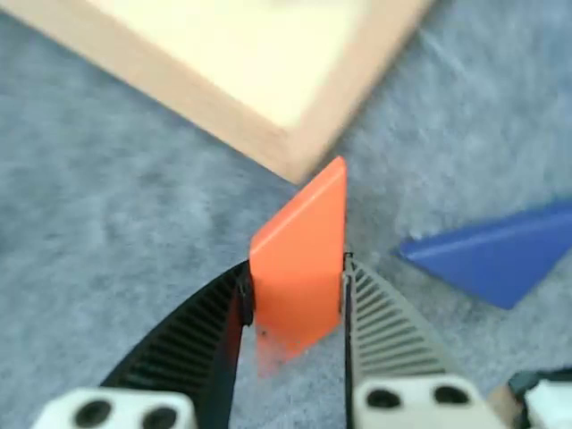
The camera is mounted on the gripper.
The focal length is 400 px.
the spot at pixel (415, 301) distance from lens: 149 millimeters
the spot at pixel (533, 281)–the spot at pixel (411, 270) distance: 39 millimeters
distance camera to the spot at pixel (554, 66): 110 millimeters
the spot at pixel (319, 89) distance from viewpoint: 109 millimeters
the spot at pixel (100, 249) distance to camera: 135 millimeters
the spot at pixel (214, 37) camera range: 102 millimeters
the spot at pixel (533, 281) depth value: 135 millimeters
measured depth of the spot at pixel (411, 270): 141 millimeters
